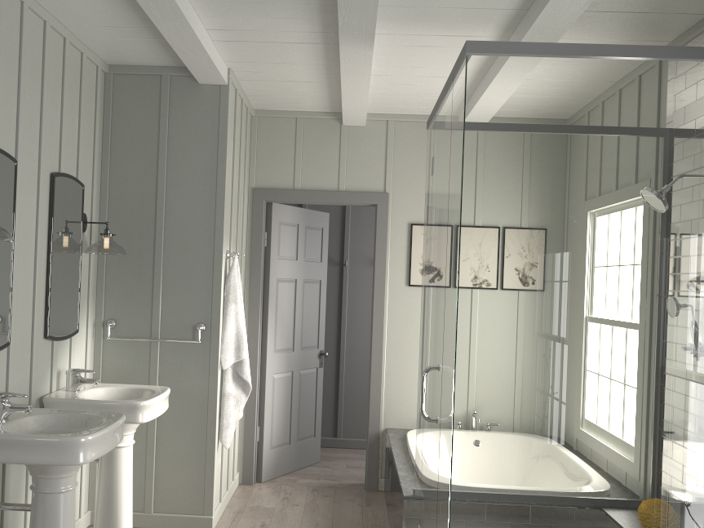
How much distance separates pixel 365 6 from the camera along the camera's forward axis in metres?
3.04

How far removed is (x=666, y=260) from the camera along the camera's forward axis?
2.46 m

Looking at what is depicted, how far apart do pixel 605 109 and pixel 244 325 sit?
267 cm

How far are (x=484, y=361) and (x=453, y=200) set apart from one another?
0.59 metres

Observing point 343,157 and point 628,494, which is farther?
point 343,157

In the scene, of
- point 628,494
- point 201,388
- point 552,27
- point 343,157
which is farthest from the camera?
point 343,157

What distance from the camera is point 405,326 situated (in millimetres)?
5328

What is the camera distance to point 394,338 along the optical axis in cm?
533

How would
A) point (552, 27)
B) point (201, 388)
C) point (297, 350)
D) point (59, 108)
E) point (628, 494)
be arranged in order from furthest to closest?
point (297, 350) → point (201, 388) → point (59, 108) → point (552, 27) → point (628, 494)

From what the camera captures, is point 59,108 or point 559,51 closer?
point 559,51

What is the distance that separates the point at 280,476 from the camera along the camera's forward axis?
5554 millimetres

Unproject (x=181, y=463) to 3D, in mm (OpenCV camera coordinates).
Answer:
(-1028, 1199, 4284)

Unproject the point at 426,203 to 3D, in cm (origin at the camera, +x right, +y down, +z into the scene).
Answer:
(37, -30, 361)

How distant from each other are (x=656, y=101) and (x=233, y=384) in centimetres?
296

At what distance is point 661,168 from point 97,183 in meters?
3.12

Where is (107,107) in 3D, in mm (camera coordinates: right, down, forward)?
(-1478, -946, 4321)

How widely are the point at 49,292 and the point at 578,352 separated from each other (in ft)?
8.35

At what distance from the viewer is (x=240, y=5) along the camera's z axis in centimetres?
332

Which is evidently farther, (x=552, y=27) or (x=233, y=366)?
(x=233, y=366)

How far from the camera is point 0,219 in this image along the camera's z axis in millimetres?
3043

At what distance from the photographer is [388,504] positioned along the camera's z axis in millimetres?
4743

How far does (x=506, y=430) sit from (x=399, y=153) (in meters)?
3.23

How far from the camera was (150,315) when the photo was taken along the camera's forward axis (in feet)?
14.1
